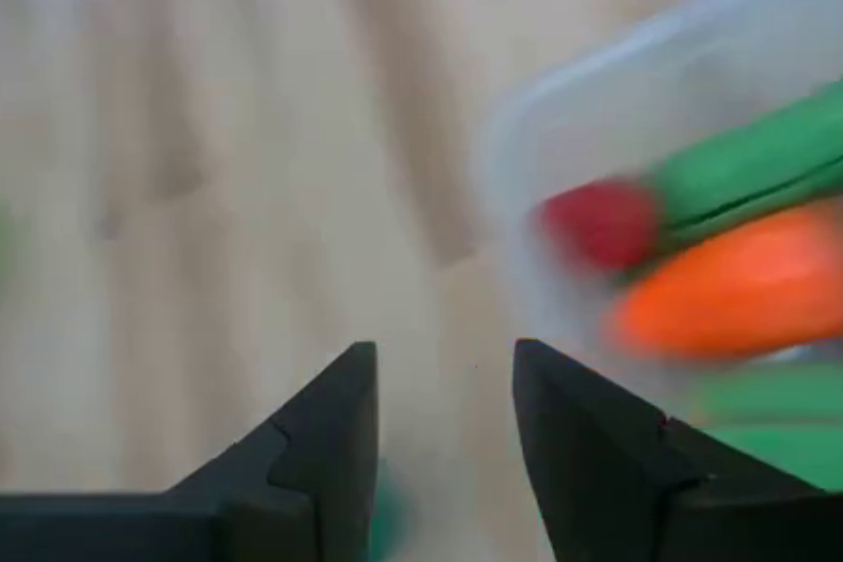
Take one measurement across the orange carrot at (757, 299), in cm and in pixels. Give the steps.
True span: about 3.6 cm
Edge pixels: (740, 227), (770, 350)
Span in the image = sqrt((770 - 740)^2 + (350 - 227)^2) = 127 px
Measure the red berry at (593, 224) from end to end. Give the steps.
True span: about 3.4 cm
Edge pixels: (544, 224), (657, 224)
Span in the image = 657 - 544 = 113 px
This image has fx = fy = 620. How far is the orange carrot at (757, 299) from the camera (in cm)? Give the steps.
Depth = focal length * true span / span in the image = 620 * 3.6 / 127 = 17.6 cm
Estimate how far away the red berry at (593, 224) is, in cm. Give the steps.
Depth = focal length * true span / span in the image = 620 * 3.4 / 113 = 18.7 cm
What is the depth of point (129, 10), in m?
0.364
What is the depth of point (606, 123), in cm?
23.5
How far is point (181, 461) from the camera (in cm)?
28.1
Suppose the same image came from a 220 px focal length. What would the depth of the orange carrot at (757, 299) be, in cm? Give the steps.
Depth = focal length * true span / span in the image = 220 * 3.6 / 127 = 6.2 cm
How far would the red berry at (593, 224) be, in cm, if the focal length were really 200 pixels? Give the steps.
Depth = focal length * true span / span in the image = 200 * 3.4 / 113 = 6.0 cm
